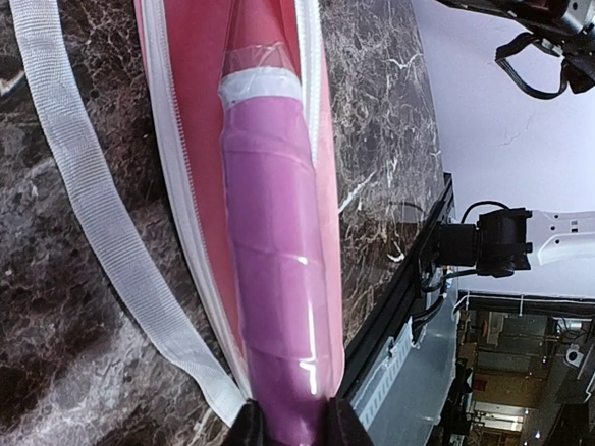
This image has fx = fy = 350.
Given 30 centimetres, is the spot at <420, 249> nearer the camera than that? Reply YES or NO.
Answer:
NO.
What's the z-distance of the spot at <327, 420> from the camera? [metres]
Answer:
Estimated at 0.080 metres.
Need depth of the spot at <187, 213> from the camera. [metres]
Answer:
Estimated at 0.141 metres.
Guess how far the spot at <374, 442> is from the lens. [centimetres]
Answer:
Close to 34.6 centimetres.
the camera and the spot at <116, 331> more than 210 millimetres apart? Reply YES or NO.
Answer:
NO.
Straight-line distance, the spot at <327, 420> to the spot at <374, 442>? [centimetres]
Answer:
Around 34.5 centimetres, point to point.
